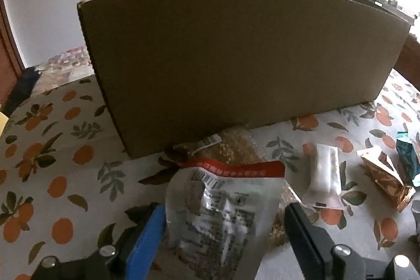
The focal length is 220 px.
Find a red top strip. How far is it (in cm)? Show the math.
Pixel: (239, 170)
Edges: (183, 166), (285, 170)
Span in the image = √((285 − 183)² + (170 − 166)²) = 102 px
Real span ≈ 5.8 cm
Depth = focal length × real span / span in the image = 220 × 5.8 / 102 = 12.5 cm
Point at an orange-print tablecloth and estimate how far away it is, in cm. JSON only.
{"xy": [60, 185], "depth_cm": 14.0}
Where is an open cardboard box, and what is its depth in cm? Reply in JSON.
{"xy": [242, 57], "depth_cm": 12.5}
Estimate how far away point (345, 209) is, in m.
0.14
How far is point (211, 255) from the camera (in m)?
0.10
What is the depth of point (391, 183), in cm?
14.5
